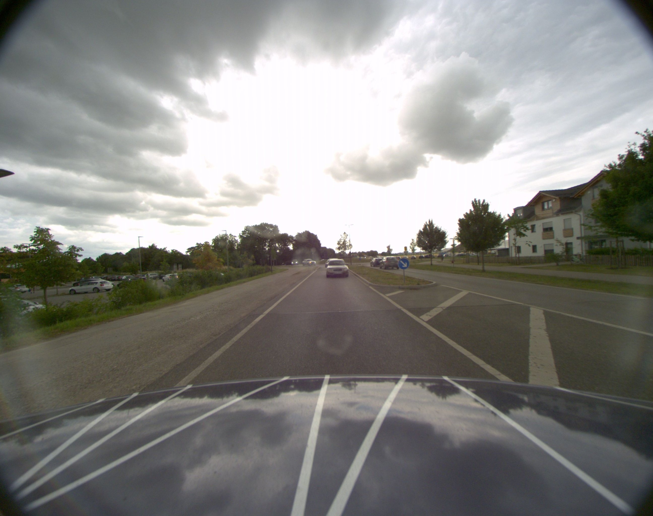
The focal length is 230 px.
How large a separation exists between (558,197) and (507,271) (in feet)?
50.3

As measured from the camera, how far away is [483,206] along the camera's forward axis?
21614 mm

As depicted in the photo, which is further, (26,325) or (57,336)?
(26,325)

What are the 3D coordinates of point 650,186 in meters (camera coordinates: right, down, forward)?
(12.68, -2.91, 9.00)

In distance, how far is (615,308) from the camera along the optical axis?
6.43m

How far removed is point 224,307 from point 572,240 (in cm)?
3807

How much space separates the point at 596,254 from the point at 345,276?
23960 millimetres

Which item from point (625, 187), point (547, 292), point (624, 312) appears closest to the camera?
point (624, 312)

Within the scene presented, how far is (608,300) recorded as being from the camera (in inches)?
294

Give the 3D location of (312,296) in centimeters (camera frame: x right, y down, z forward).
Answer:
(-67, 157, 1011)

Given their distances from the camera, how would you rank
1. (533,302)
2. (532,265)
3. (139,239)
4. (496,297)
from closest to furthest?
(533,302)
(496,297)
(532,265)
(139,239)

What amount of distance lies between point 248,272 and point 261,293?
64.1 feet

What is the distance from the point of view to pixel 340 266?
716 inches

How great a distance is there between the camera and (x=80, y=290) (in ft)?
92.8

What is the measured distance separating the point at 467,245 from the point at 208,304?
22.1 metres

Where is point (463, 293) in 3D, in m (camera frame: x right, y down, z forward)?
(5.74, 1.38, 9.72)

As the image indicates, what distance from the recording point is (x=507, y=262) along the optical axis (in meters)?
32.7

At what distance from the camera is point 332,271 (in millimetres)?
17653

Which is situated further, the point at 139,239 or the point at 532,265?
the point at 139,239

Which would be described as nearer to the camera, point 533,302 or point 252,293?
point 533,302

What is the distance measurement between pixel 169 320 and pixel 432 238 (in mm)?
31830

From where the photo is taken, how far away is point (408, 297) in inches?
360

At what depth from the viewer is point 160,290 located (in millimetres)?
15073
